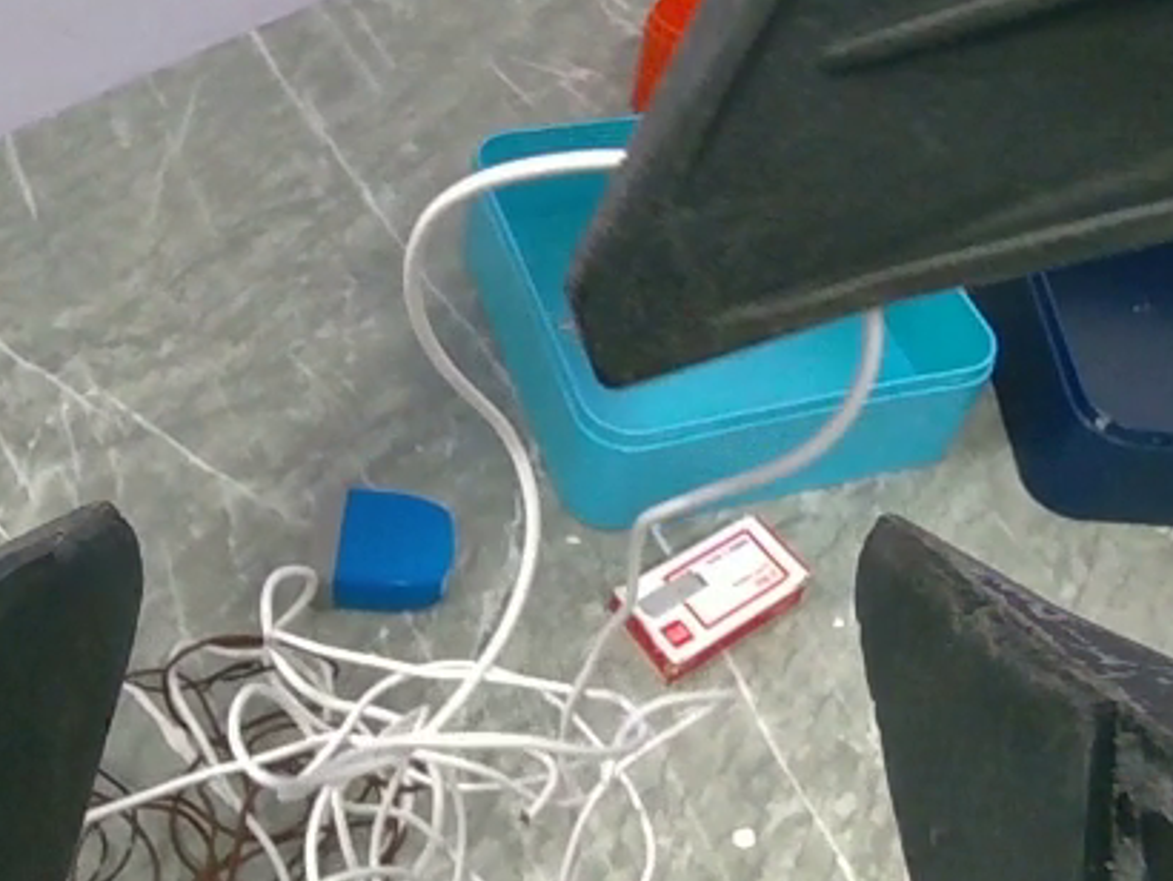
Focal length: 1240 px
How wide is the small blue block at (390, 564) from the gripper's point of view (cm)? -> 4.2 cm
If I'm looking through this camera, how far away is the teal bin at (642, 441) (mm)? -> I'd estimate 459 mm.
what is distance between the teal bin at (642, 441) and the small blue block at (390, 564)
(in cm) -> Around 10.3 cm.
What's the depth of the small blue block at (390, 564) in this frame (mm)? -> The depth is 453 mm.
